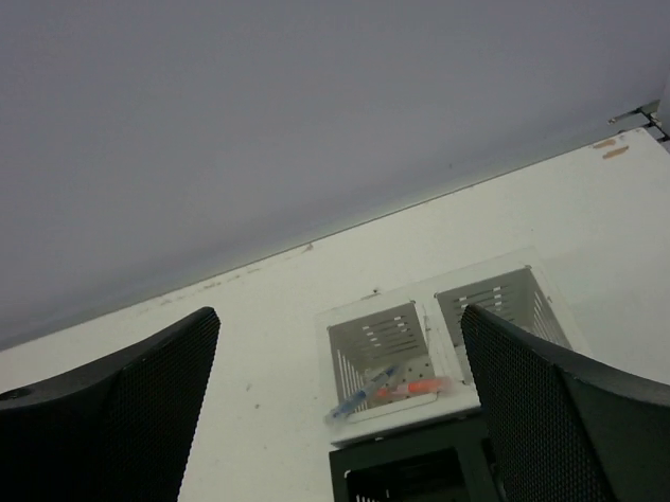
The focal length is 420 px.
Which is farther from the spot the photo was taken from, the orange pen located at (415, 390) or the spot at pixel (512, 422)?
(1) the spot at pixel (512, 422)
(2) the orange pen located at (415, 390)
2

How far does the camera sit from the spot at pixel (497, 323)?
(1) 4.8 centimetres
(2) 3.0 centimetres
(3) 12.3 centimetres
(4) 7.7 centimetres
3

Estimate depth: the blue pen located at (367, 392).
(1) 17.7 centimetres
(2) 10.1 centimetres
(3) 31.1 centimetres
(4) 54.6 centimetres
3

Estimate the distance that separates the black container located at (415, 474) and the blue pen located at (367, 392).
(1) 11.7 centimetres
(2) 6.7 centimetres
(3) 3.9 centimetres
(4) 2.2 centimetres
2

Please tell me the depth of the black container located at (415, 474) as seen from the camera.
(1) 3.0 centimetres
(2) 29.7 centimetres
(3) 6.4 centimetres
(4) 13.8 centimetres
2

